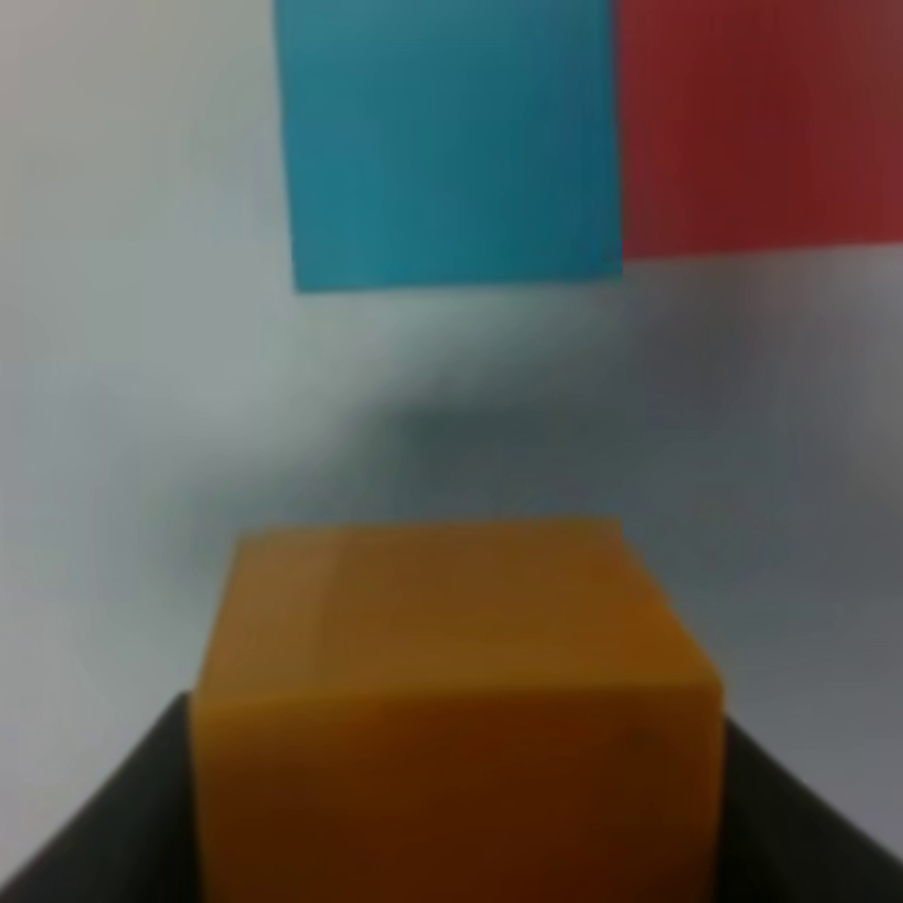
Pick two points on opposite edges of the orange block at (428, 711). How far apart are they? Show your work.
True size ≈ 4.8 cm
Opposite edges: (192, 711), (723, 711)
Size in pixels = 723 - 192 = 531 px
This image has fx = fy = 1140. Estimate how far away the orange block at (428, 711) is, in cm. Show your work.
Distance from the camera = focal length × true size / size in pixels = 1140 × 4.8 / 531 = 10.3 cm
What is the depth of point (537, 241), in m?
0.18
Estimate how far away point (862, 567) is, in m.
0.18
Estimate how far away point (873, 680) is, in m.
0.18
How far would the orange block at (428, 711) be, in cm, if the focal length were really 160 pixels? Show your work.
Distance from the camera = focal length × true size / size in pixels = 160 × 4.8 / 531 = 1.4 cm
